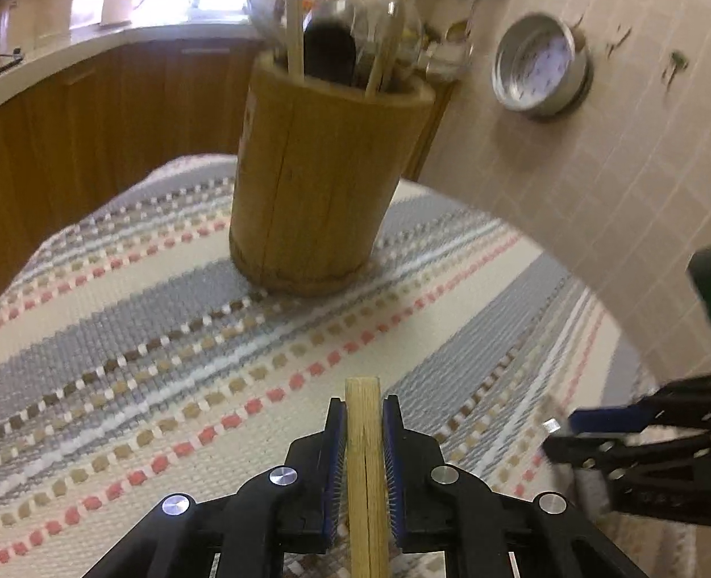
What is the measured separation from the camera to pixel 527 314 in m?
0.260

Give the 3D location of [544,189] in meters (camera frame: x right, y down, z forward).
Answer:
(0.398, -0.221, 0.651)

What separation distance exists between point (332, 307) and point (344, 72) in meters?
0.132

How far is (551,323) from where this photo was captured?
262mm

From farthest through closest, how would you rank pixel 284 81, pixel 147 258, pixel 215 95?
pixel 215 95, pixel 147 258, pixel 284 81

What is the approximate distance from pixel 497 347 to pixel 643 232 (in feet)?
1.461

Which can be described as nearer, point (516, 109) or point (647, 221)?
point (647, 221)

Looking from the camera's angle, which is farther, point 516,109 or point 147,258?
point 516,109

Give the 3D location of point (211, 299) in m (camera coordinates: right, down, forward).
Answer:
(-0.080, 0.005, 0.184)

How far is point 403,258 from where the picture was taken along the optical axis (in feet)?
0.849

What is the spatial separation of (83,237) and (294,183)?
6.36 inches

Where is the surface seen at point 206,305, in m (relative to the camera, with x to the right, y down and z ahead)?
(-0.082, 0.008, 0.180)

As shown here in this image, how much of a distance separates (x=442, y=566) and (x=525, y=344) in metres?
0.168

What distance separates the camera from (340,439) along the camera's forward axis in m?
0.095

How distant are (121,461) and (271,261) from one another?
0.126m

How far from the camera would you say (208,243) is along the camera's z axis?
21.3 centimetres

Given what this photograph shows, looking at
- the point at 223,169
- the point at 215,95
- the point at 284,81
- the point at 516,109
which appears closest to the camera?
the point at 284,81

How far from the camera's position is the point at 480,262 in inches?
11.39

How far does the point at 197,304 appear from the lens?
178 mm

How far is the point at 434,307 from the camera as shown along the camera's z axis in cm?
23.1

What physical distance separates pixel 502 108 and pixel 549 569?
37.38 inches

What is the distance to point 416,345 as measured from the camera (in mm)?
203

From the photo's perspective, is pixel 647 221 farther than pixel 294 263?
Yes
